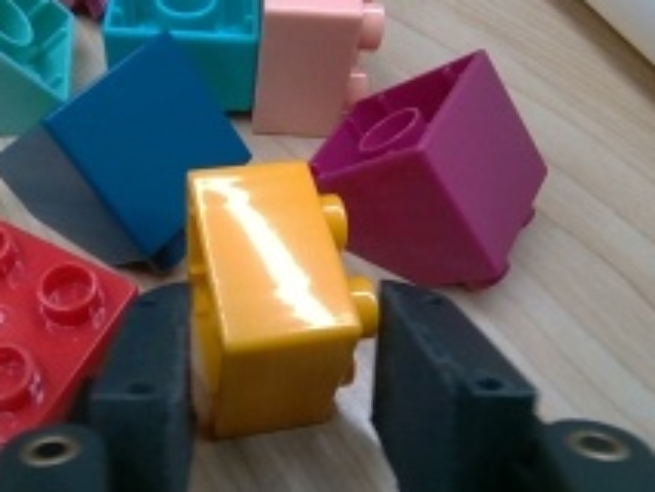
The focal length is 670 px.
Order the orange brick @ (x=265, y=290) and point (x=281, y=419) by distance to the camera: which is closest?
orange brick @ (x=265, y=290)

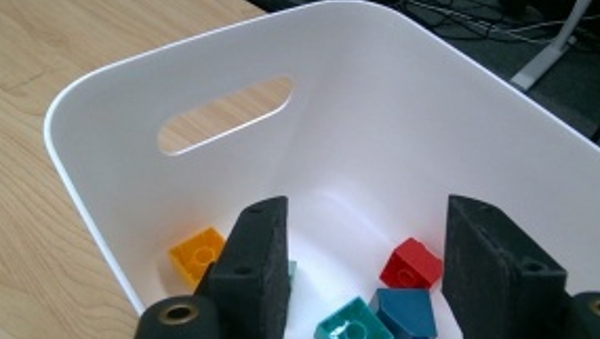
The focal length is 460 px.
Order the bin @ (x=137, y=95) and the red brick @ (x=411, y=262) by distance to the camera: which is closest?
bin

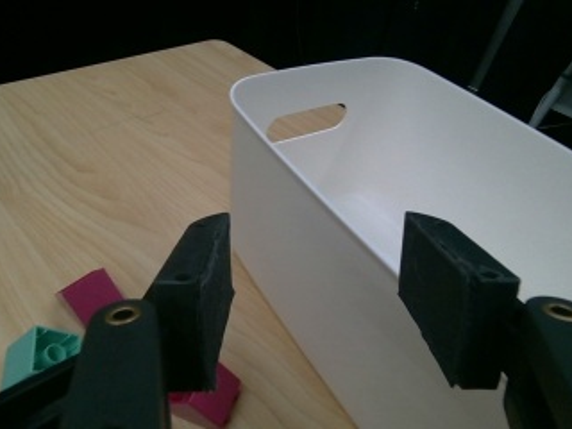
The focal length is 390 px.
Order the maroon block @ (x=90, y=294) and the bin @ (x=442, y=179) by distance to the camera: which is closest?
maroon block

